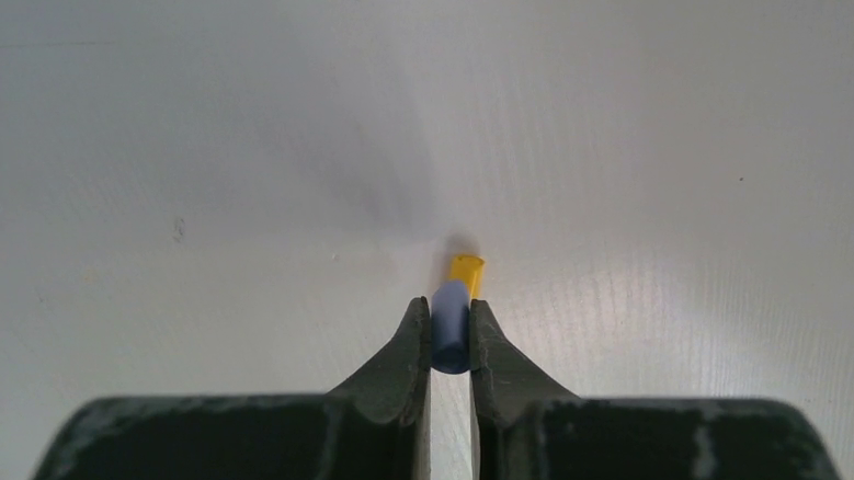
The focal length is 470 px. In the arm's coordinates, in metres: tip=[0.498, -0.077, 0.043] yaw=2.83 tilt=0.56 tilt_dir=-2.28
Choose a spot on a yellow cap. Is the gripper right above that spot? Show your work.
Yellow cap: pixel (467, 265)
Spot straight below the gripper: (438, 275)
Offset right in the picture ≈ 0.010 m
Offset up in the picture ≈ 0.005 m
Picture right, in the arm's axes = (cos(yaw), sin(yaw)) = (cos(2.83), sin(2.83)) = (-0.952, 0.307)
Picture up, in the arm's axes = (-sin(yaw), cos(yaw)) = (-0.307, -0.952)
Move = offset right × picture right + offset up × picture up = 0.010 × (-0.952, 0.307) + 0.005 × (-0.307, -0.952) = (-0.011, -0.002) m
New position = tip + move = (0.498, -0.077) + (-0.011, -0.002) = (0.487, -0.079) m
Length of the move = √((-0.011)² + (-0.002)²) = 0.011 m
Lined up (within 0.02 m)? 0.011 < 0.02, so yes
